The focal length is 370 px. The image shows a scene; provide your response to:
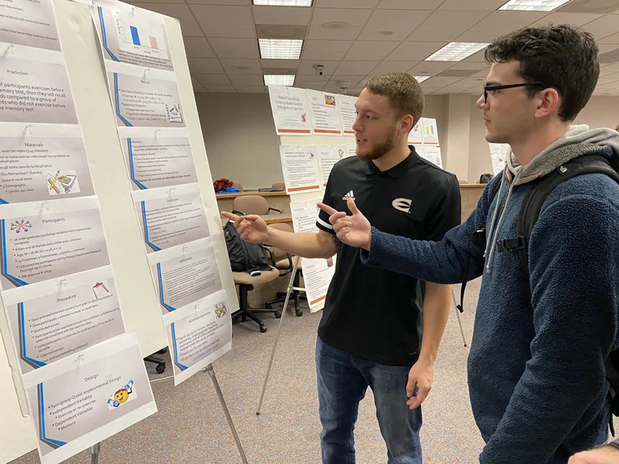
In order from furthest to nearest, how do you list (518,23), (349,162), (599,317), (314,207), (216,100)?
(216,100)
(518,23)
(314,207)
(349,162)
(599,317)

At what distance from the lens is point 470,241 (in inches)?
37.3

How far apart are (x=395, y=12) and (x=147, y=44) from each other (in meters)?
3.85

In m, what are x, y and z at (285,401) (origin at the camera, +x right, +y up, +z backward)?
(-0.14, -1.02, -2.25)

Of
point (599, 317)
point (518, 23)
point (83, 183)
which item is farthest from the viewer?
point (518, 23)

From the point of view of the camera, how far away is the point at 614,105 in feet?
30.4

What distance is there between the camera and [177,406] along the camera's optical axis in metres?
2.21

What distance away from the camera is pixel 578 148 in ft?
2.18

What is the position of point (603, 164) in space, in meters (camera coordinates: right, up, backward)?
(0.50, 0.11, -0.64)

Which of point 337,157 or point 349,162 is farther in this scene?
point 337,157

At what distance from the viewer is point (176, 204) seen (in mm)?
1050

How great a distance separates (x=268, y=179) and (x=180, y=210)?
8121 mm

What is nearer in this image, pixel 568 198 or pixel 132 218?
pixel 568 198

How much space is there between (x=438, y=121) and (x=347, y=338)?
8973mm

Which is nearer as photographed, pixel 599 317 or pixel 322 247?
pixel 599 317

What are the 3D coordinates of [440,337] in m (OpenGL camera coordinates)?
(0.39, -0.32, -1.12)

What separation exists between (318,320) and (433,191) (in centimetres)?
243

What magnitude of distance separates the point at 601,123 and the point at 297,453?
1115 cm

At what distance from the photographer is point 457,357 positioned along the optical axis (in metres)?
2.72

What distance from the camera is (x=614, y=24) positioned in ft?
14.9

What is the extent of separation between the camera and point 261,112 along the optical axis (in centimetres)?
878

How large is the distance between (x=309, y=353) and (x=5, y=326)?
7.53 ft

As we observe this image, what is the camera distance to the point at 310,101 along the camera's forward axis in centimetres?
238
